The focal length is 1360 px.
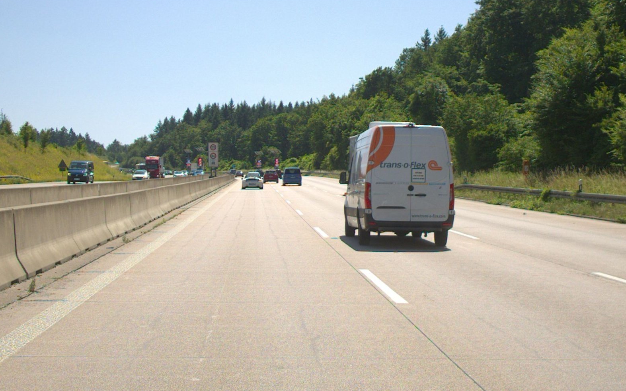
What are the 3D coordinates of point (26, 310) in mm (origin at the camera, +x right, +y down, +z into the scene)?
(-3317, 1329, 15766)

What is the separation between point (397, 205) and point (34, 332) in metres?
14.5

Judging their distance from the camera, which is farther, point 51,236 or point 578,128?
point 578,128

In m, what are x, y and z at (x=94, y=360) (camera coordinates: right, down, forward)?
(-1.88, 1.41, 11.71)

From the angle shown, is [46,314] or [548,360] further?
[46,314]

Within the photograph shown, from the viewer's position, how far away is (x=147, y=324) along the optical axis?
1454 cm

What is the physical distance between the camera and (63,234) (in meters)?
22.9

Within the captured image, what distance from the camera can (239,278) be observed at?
2094cm

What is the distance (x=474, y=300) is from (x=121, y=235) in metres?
14.8

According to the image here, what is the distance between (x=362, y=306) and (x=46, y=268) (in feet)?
19.3

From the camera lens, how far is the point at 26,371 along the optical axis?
1099cm

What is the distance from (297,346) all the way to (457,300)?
16.8 ft

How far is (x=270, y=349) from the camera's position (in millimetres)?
12489

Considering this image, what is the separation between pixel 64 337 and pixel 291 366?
9.71 feet

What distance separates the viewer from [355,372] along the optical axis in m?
11.1

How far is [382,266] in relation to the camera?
24.0 metres

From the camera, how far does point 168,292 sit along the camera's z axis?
723 inches

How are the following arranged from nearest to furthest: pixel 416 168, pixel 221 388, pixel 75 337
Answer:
pixel 221 388, pixel 75 337, pixel 416 168

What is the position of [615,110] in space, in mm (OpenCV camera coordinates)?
(15968, -4448, 72076)

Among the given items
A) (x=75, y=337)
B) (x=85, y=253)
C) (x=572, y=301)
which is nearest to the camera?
(x=75, y=337)

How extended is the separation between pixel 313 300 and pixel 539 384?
699cm

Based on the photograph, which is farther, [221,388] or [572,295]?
[572,295]

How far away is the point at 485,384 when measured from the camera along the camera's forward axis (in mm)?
10562
